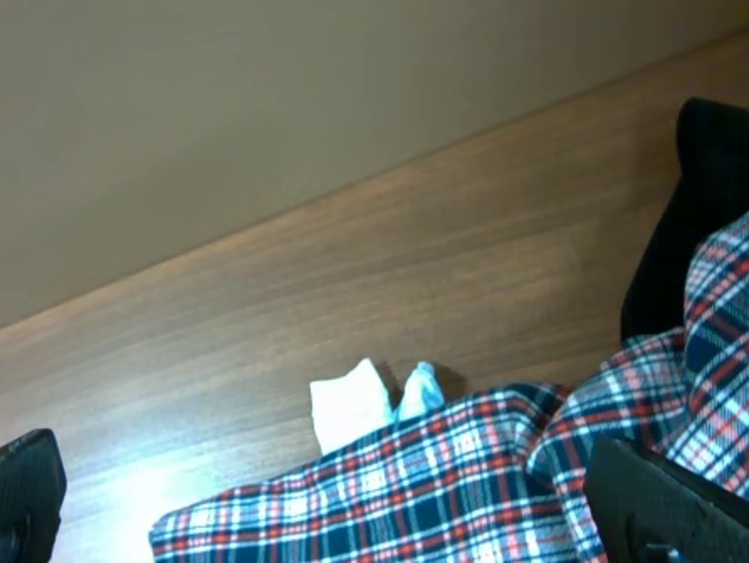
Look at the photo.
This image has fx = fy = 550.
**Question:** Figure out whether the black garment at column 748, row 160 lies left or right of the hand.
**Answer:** right

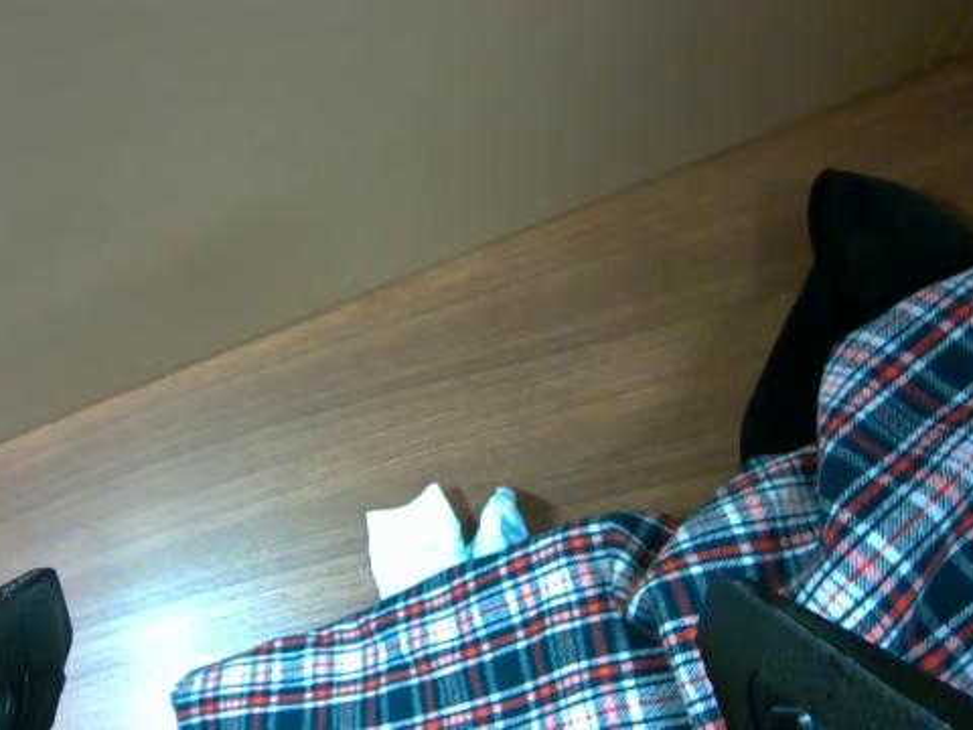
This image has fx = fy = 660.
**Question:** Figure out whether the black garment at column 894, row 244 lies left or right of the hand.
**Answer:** right

